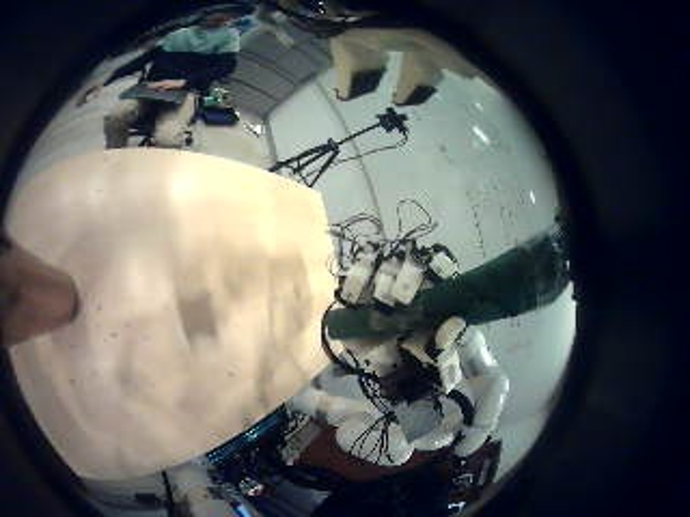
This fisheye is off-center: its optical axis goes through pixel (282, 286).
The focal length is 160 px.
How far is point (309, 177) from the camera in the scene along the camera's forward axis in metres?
1.273

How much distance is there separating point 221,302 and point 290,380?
1.094 feet

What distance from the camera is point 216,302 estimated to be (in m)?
0.345

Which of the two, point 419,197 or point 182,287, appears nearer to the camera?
point 182,287

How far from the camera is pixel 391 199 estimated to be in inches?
34.05

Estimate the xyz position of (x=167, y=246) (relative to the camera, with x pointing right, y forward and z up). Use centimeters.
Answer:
(-23.9, 27.7, 8.2)

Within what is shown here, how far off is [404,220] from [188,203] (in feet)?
3.786

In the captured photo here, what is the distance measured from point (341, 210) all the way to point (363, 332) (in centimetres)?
122.6

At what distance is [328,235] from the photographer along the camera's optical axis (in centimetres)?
72.6

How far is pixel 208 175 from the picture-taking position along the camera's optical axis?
1.115ft

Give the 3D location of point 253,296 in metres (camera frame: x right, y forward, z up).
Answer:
(-0.082, 0.415, -0.025)

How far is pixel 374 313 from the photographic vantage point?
0.428ft

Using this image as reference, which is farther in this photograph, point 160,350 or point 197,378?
point 197,378

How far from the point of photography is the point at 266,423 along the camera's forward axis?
446 millimetres

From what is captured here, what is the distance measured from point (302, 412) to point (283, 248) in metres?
0.567

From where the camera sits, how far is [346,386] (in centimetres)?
125.1

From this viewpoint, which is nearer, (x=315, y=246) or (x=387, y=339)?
(x=387, y=339)

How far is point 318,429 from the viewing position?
1382mm

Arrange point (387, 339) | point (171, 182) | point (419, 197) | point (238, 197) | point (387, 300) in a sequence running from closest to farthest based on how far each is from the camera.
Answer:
point (387, 300), point (387, 339), point (171, 182), point (238, 197), point (419, 197)

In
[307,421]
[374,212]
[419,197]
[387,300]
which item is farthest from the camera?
[307,421]

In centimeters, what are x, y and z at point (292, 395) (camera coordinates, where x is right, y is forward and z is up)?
(2.4, 47.2, -36.1)

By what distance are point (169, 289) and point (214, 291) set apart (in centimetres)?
9.8

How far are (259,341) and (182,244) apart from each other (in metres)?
0.302
